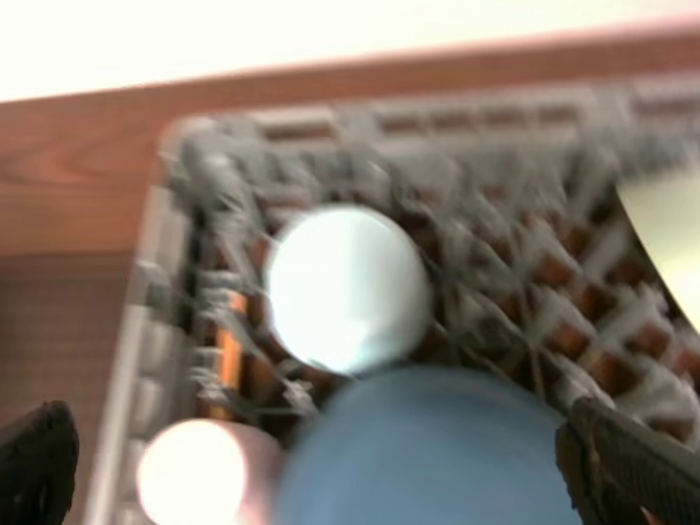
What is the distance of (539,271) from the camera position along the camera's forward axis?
0.400m

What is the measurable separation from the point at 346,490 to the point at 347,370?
96 mm

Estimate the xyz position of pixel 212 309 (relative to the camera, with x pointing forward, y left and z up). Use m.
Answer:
(0.406, 0.115, -0.039)

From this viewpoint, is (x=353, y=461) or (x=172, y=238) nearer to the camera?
(x=353, y=461)

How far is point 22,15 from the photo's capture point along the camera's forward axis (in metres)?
0.475

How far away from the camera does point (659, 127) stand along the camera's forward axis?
1.281ft

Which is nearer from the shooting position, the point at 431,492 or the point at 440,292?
the point at 431,492

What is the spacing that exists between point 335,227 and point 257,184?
14.8 centimetres

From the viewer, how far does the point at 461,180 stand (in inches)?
17.18

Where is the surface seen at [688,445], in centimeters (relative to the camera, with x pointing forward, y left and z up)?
(33.2, -21.6, -11.7)

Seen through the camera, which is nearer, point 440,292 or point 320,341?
point 320,341

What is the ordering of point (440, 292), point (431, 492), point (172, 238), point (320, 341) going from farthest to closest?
1. point (440, 292)
2. point (172, 238)
3. point (320, 341)
4. point (431, 492)

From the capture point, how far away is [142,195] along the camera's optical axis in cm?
48.3

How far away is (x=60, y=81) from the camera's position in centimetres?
54.7

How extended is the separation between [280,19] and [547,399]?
42.7 centimetres

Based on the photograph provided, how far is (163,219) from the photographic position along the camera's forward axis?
349mm

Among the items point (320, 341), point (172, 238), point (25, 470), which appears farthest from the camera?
point (172, 238)

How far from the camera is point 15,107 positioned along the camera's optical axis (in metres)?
0.560

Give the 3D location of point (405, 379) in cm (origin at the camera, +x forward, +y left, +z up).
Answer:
(28.1, -3.1, -6.6)

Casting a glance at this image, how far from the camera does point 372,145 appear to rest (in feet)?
1.342

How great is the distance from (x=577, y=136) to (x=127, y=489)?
1.333ft

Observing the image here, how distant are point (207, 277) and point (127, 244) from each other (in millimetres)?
106

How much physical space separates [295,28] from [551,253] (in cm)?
33.6
